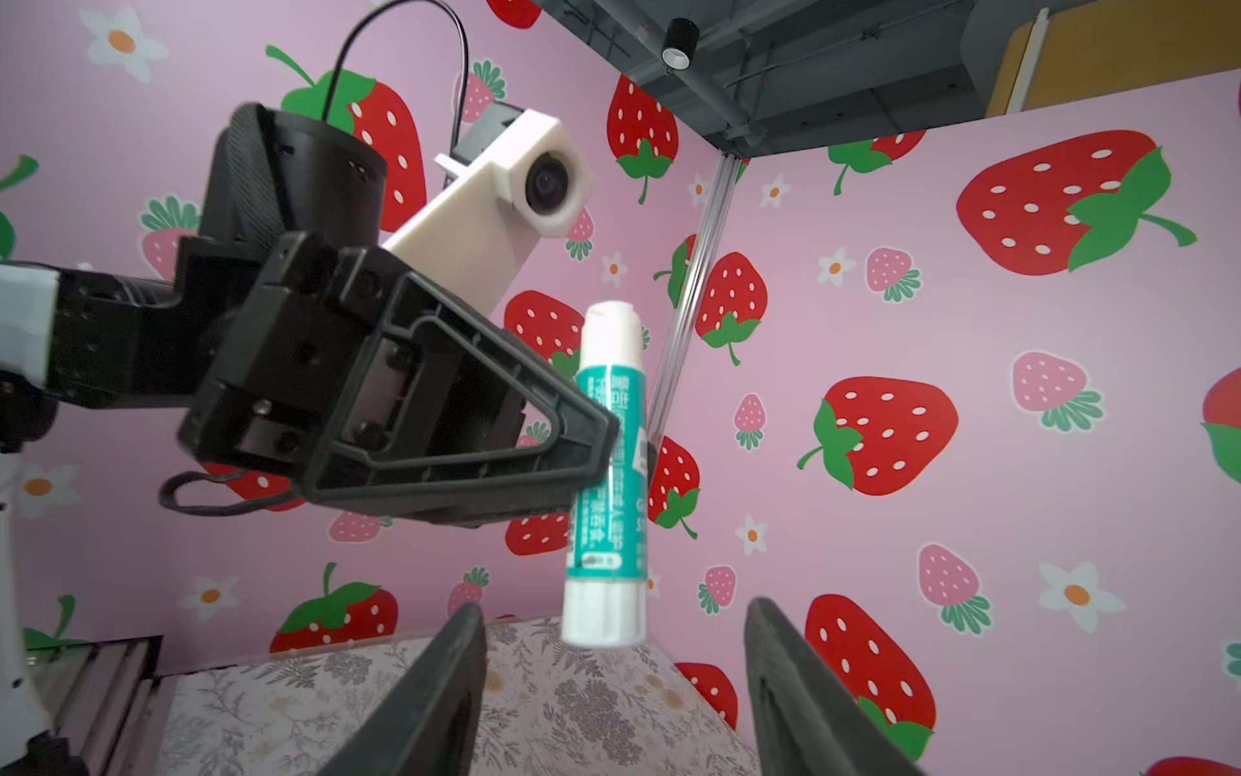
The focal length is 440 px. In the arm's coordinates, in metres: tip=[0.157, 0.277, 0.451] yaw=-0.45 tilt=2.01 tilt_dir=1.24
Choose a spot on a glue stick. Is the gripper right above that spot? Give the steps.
Glue stick: at (605, 531)
Going straight down, the gripper lands at: (614, 630)
Offset right in the image ≈ -0.007 m
Offset up in the image ≈ 0.005 m
Image right, in the arm's axes = (cos(yaw), sin(yaw)) = (cos(-0.45), sin(-0.45)) = (0.900, -0.435)
Image up, in the arm's axes = (-sin(yaw), cos(yaw)) = (0.435, 0.900)
Move = offset right × image right + offset up × image up = -0.007 × (0.900, -0.435) + 0.005 × (0.435, 0.900) = (-0.004, 0.008) m
New position = tip + move = (0.157, 0.277) + (-0.004, 0.008) = (0.153, 0.285) m
Length of the move = √((-0.004)² + 0.008²) = 0.009 m
Lined up (within 0.02 m)? 0.009 < 0.02, so yes
